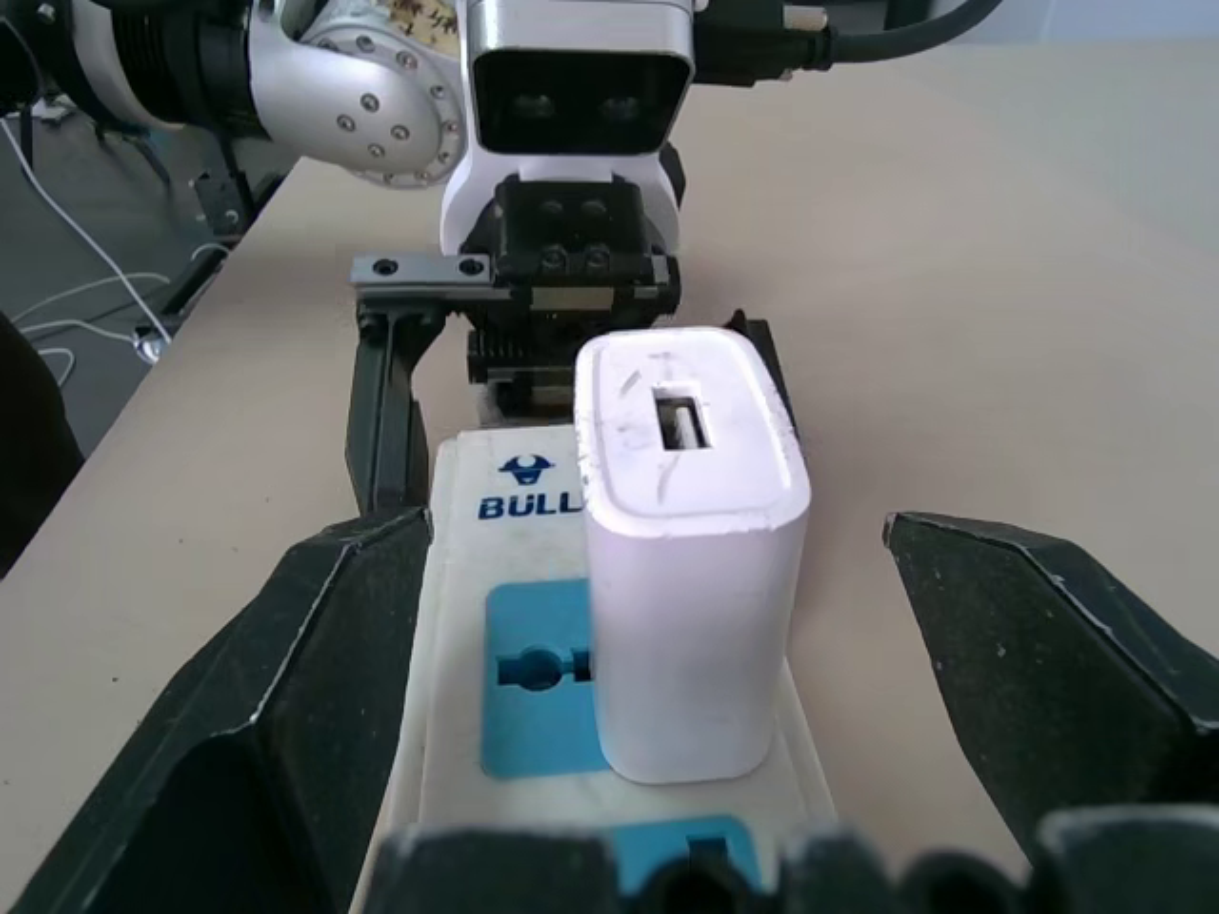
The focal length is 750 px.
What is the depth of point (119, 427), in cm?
22.2
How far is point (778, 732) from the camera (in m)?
0.112
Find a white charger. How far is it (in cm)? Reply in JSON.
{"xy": [686, 553], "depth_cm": 8.1}
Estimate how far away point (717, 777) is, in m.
0.096
